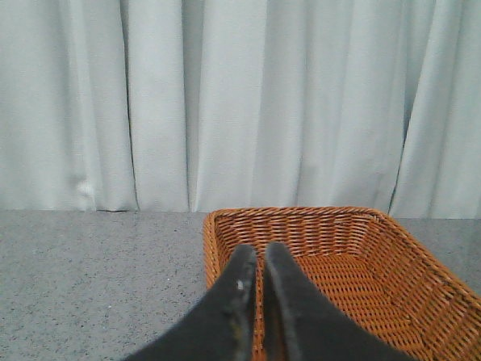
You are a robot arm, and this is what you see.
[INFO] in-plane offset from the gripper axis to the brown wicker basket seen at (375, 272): 15 cm right and 21 cm down
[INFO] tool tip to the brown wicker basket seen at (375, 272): 40 cm
